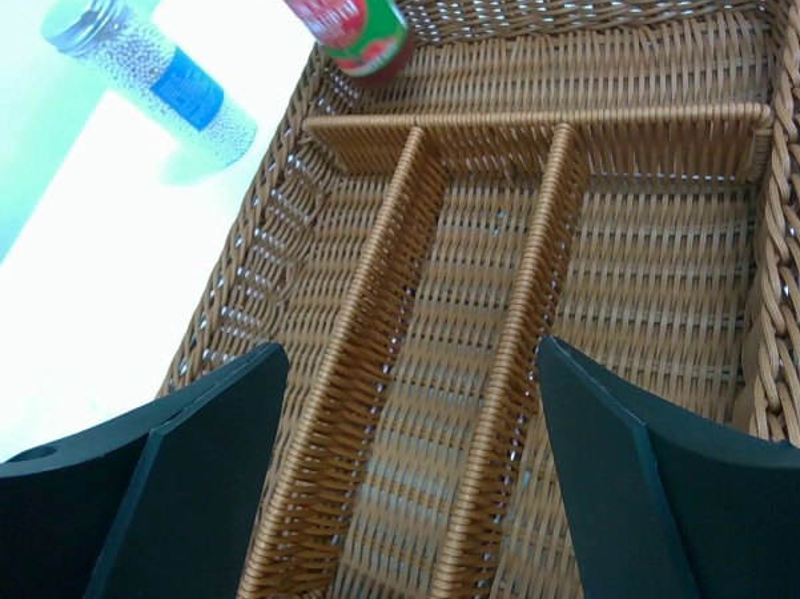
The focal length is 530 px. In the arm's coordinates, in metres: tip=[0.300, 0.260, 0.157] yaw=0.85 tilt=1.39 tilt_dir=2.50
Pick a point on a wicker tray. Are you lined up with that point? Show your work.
Wicker tray: at (587, 167)
Spot straight below the gripper: (496, 414)
Gap right in the picture ≈ 0.052 m
Gap up in the picture ≈ 0.133 m
Picture right, in the arm's axes = (cos(yaw), sin(yaw)) = (cos(0.85), sin(0.85)) = (0.660, 0.751)
Picture up, in the arm's axes = (-sin(yaw), cos(yaw)) = (-0.751, 0.660)
Move = gap right × picture right + gap up × picture up = 0.052 × (0.660, 0.751) + 0.133 × (-0.751, 0.660) = (-0.066, 0.127) m
Goal = tip + move = (0.300, 0.260) + (-0.066, 0.127) = (0.234, 0.387) m
Length of the move = √((-0.066)² + 0.127²) = 0.143 m
Lined up (within 0.02 m)? 0.143 ≥ 0.02, so no
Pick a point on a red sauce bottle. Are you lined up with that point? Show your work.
Red sauce bottle: at (341, 0)
Spot straight below the gripper: (496, 414)
Gap right in the picture ≈ -0.051 m
Gap up in the picture ≈ 0.219 m
Picture right, in the arm's axes = (cos(yaw), sin(yaw)) = (cos(0.85), sin(0.85)) = (0.660, 0.751)
Picture up, in the arm's axes = (-sin(yaw), cos(yaw)) = (-0.751, 0.660)
Move = gap right × picture right + gap up × picture up = -0.051 × (0.660, 0.751) + 0.219 × (-0.751, 0.660) = (-0.198, 0.106) m
Goal = tip + move = (0.300, 0.260) + (-0.198, 0.106) = (0.102, 0.366) m
Length of the move = √((-0.198)² + 0.106²) = 0.225 m
Lined up (within 0.02 m)? 0.225 ≥ 0.02, so no
